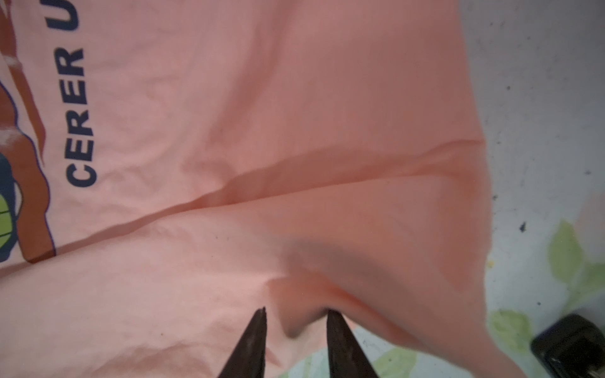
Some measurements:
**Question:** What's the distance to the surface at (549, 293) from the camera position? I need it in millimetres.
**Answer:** Approximately 131 mm.

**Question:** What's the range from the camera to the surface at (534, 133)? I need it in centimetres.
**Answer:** Approximately 11.1 cm.

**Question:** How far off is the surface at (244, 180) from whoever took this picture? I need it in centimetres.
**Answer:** Approximately 11.7 cm.

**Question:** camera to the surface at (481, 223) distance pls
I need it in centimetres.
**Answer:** Approximately 12.0 cm.

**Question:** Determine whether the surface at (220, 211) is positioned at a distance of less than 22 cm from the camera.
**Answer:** Yep.

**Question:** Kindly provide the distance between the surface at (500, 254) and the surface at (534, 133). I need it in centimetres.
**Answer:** Approximately 6.5 cm.

